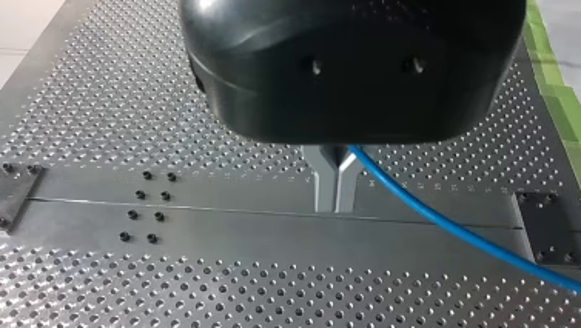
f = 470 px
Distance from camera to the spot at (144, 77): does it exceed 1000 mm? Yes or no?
no
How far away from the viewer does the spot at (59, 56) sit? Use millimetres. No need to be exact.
746
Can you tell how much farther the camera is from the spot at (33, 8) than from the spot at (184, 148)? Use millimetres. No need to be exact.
284
